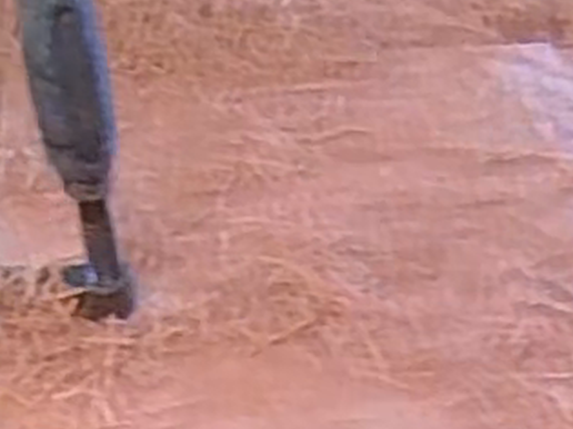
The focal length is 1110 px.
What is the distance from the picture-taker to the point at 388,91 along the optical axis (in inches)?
28.25

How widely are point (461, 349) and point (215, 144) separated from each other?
198 millimetres

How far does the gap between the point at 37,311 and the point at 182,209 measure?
0.130 m

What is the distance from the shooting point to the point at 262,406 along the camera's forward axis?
0.529 metres

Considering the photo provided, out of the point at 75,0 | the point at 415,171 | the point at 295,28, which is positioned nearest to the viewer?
the point at 75,0

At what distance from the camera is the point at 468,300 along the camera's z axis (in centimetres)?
59.1

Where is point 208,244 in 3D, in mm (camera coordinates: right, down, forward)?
(-43, 16, 608)

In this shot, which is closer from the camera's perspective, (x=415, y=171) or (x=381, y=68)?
(x=415, y=171)

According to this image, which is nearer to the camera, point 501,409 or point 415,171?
point 501,409

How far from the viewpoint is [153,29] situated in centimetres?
71.7

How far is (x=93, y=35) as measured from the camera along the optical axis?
0.425 m

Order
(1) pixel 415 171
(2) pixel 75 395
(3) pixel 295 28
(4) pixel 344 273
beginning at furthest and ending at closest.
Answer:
(3) pixel 295 28 → (1) pixel 415 171 → (4) pixel 344 273 → (2) pixel 75 395

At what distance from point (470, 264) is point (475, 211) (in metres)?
0.042

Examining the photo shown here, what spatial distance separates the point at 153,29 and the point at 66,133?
280mm

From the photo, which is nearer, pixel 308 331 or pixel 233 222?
pixel 308 331

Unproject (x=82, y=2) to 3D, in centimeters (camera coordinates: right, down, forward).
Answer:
(-7.7, -8.0, 41.5)

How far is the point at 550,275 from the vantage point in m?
0.609

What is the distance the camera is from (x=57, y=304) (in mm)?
524

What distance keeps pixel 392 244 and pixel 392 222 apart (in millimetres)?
18

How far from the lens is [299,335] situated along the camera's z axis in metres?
0.557

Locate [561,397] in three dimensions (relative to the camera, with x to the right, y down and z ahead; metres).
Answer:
(0.131, 0.088, 0.544)

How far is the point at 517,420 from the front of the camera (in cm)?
53.5

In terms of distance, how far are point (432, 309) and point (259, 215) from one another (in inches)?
4.34
